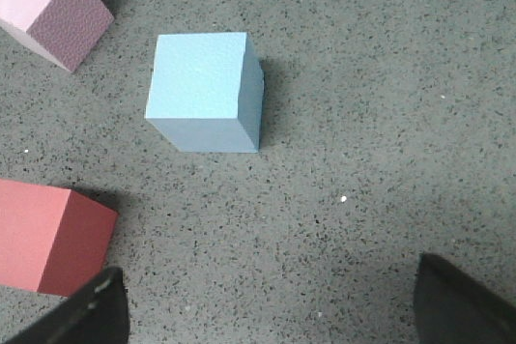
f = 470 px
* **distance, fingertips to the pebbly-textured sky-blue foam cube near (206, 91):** 194 mm
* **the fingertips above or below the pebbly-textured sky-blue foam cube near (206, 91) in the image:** below
